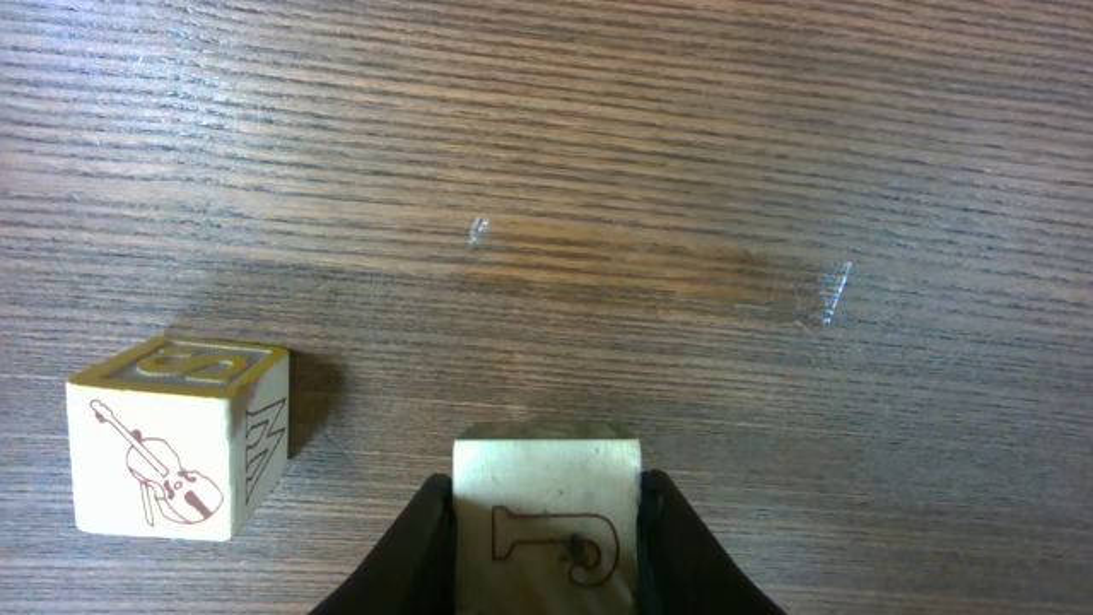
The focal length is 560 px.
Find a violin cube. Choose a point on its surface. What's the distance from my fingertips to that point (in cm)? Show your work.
Where the fingertips would meet: pixel (541, 505), depth ≈ 9.5 cm
Violin cube: pixel (180, 404), depth ≈ 9.9 cm
Ahead = object depth − fingertip depth = 9.9 − 9.5 = 0.4 cm
Right of the fingertips ≈ -6.5 cm
Down from the fingertips ≈ -1.7 cm
Straight-line distance = √(ahead² + right² + down²) = √(0.4² + (-6.5)² + (-1.7)²) = 6.7 cm
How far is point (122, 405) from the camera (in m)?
0.098
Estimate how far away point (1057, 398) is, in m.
0.147
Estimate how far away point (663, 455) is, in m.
0.142
